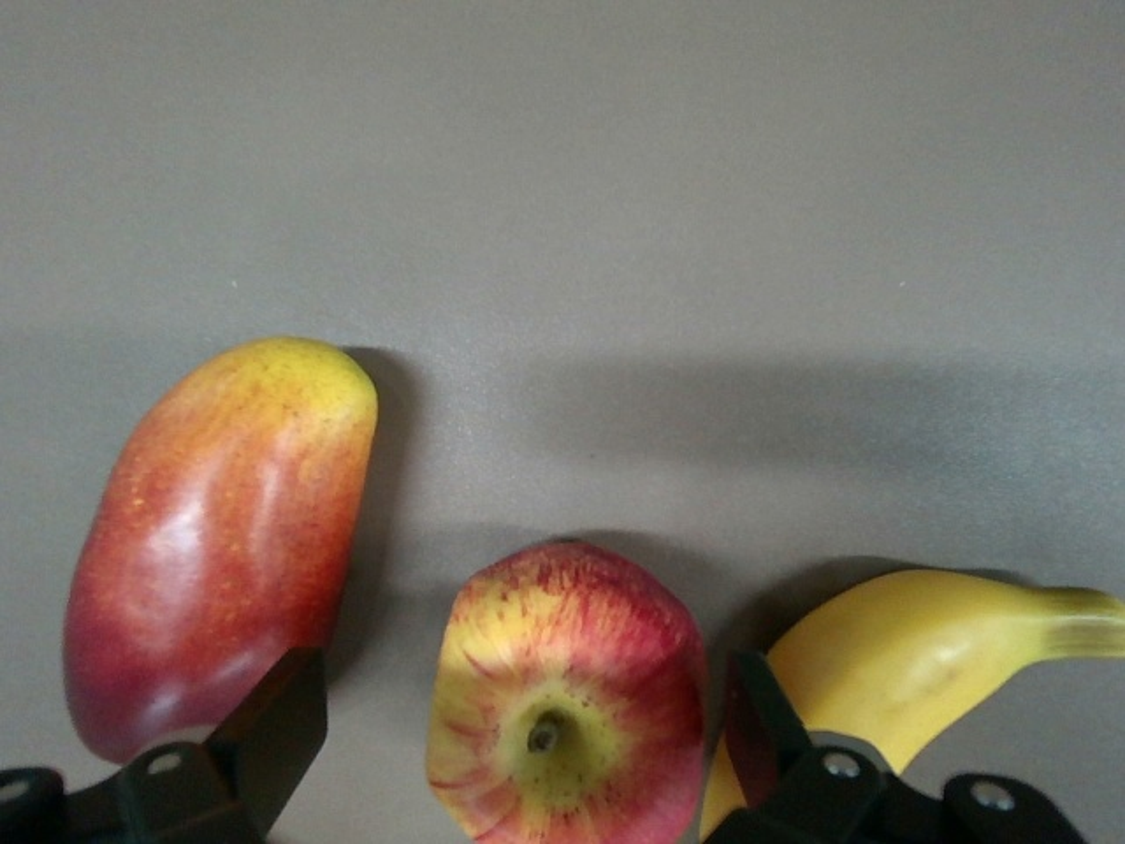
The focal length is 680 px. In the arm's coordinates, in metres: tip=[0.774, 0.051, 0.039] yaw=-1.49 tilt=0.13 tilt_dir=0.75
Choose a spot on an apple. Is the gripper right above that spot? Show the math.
Apple: at (565, 739)
Where the gripper would land: (525, 687)
Offset right in the image ≈ 0.012 m
Offset up in the image ≈ -0.005 m
Image right, in the arm's axes = (cos(yaw), sin(yaw)) = (cos(-1.49), sin(-1.49)) = (0.081, -0.997)
Image up, in the arm's axes = (-sin(yaw), cos(yaw)) = (0.997, 0.081)
Move = offset right × image right + offset up × image up = 0.012 × (0.081, -0.997) + (-0.005) × (0.997, 0.081) = (-0.004, -0.012) m
Goal = tip + move = (0.774, 0.051) + (-0.004, -0.012) = (0.770, 0.039) m
Distance to move = √((-0.004)² + (-0.012)²) = 0.013 m
Lined up (within 0.02 m)? 0.013 < 0.02, so yes
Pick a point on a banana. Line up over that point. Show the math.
Banana: at (907, 649)
Where the gripper would land: (525, 687)
Offset right in the image ≈ 0.094 m
Offset up in the image ≈ 0.006 m
Image right, in the arm's axes = (cos(yaw), sin(yaw)) = (cos(-1.49), sin(-1.49)) = (0.081, -0.997)
Image up, in the arm's axes = (-sin(yaw), cos(yaw)) = (0.997, 0.081)
Move = offset right × image right + offset up × image up = 0.094 × (0.081, -0.997) + 0.006 × (0.997, 0.081) = (0.014, -0.093) m
Goal = tip + move = (0.774, 0.051) + (0.014, -0.093) = (0.788, -0.042) m
Distance to move = √(0.014² + (-0.093)²) = 0.094 m
Lined up already (within 0.02 m)? 0.094 ≥ 0.02, so no
